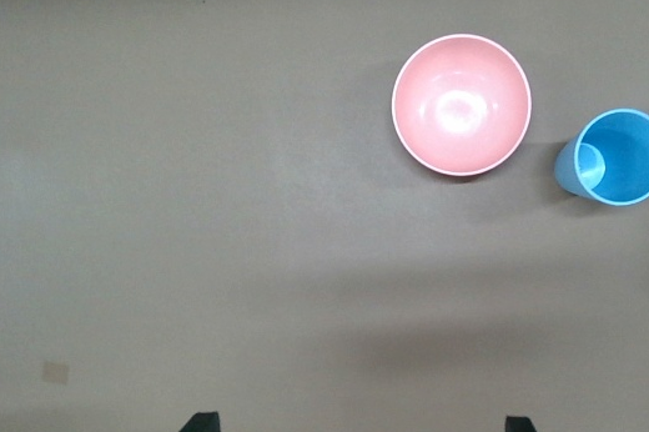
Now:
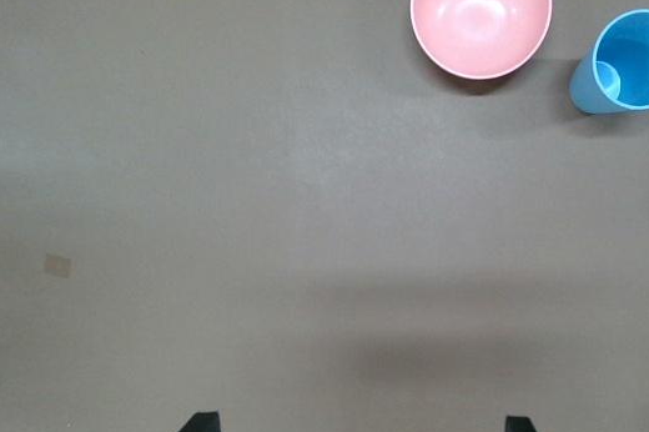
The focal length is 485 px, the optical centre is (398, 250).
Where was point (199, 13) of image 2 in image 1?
[185, 118]
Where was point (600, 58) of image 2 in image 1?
[584, 144]
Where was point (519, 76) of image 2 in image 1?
[503, 166]
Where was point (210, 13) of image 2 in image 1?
[196, 117]
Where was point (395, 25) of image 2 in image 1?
[378, 119]
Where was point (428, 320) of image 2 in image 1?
[428, 405]
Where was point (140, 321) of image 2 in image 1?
[142, 421]
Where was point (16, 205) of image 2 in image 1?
[15, 313]
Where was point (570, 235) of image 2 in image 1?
[565, 314]
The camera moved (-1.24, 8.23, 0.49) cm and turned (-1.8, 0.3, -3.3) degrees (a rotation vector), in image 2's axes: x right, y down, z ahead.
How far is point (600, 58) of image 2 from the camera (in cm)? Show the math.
Same point in image 1: (584, 144)
Lens distortion: small
Without the rotation = (584, 144) rotated by (1.8, -0.3, 3.3) degrees = (589, 139)
Parallax in y = 139 − 58 = 81 px
Pixels from centre = 139 − 250 = -111 px
Depth = (focal length × move down − pixels from centre × move ahead) / parallax = (485 × 8.23 − (-111) × 0.49) / 81 = (3991.55 − (-54.39)) / 81 = 4045.94 / 81 = 49.9 cm
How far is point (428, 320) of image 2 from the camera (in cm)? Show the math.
Same point in image 1: (428, 405)
Lens distortion: small
Without the rotation = (428, 405) rotated by (1.8, -0.3, 3.3) degrees = (417, 390)
Parallax in y = 390 − 320 = 70 px
Pixels from centre = 390 − 250 = 140 px
Depth = (focal length × move down − pixels from centre × move ahead) / parallax = (485 × 8.23 − 140 × 0.49) / 70 = (3991.55 − 68.6) / 70 = 3922.95 / 70 = 56.0 cm
